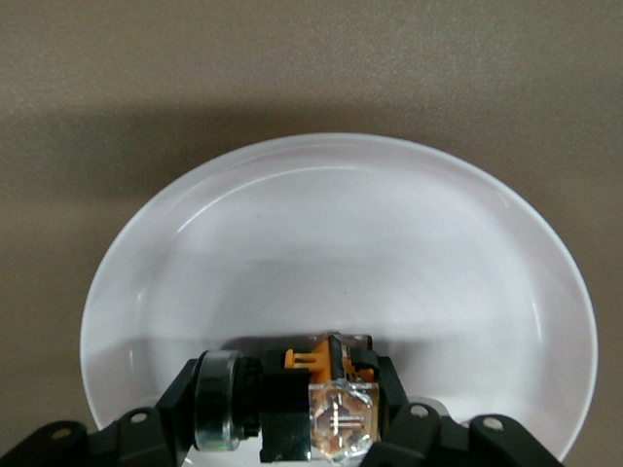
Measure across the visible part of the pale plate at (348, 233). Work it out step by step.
True size ~ 16.8 cm
Edges: (97, 271), (590, 305)
Size in pixels = sqrt((590 - 97)**2 + (305 - 271)**2) = 494 px
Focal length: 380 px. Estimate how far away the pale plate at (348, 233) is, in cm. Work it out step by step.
Depth = focal length * true size / size in pixels = 380 * 16.8 / 494 = 12.9 cm
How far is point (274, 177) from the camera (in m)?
0.127
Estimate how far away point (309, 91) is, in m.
0.124
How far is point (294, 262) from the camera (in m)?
0.140
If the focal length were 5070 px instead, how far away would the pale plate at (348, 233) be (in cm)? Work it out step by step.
Depth = focal length * true size / size in pixels = 5070 * 16.8 / 494 = 172.4 cm
